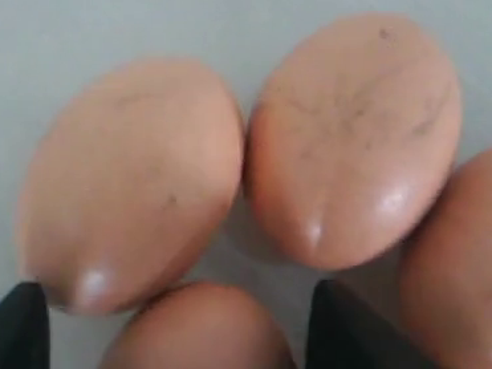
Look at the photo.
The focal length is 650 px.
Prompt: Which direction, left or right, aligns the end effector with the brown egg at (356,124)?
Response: Right

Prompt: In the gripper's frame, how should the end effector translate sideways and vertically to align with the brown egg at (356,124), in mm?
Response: Right: 33 millimeters; up: 34 millimeters

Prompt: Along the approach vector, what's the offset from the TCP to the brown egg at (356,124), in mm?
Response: ~18 millimeters

